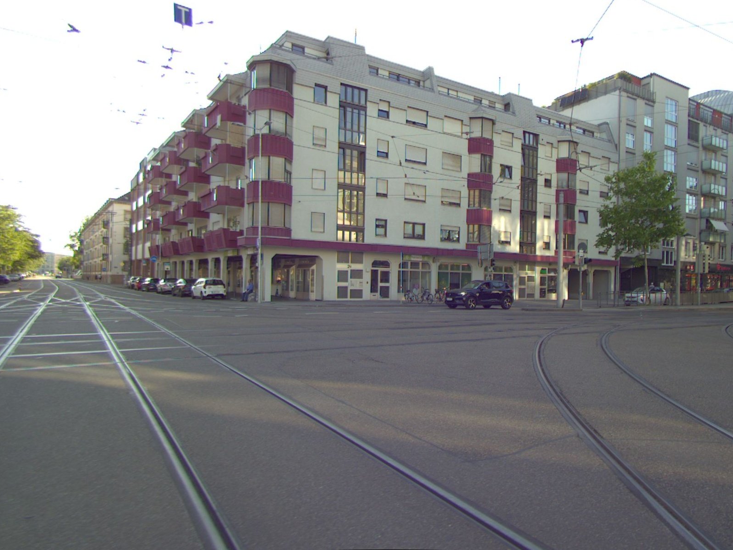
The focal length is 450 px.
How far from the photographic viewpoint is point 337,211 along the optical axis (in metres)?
31.5

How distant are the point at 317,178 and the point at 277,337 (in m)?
21.1

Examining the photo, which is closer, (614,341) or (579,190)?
(614,341)

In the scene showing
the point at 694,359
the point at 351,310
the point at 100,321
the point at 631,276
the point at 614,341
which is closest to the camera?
the point at 694,359

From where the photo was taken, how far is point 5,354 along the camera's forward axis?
28.1ft

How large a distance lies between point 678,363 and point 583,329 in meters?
5.44

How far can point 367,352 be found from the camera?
910cm

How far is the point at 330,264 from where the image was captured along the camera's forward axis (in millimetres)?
31030

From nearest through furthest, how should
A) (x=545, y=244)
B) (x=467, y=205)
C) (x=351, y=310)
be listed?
(x=351, y=310) < (x=467, y=205) < (x=545, y=244)

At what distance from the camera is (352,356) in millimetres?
8710

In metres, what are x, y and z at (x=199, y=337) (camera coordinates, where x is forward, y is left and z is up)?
(10.89, 3.94, -1.41)

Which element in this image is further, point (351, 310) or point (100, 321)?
point (351, 310)

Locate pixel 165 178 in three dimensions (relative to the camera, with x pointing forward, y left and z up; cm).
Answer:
(4410, 1904, 879)

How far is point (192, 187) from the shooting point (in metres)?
37.9

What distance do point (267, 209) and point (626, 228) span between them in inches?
889

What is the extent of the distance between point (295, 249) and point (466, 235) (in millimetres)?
14529

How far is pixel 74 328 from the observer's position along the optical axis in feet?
40.2

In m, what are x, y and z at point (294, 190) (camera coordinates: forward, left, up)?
(29.85, 4.68, 5.30)

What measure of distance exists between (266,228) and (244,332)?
16.9 m

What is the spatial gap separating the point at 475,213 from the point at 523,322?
22.3 metres

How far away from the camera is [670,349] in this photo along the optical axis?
977 cm

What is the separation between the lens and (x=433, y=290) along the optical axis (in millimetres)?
31120

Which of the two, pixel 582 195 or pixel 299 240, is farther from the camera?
pixel 582 195
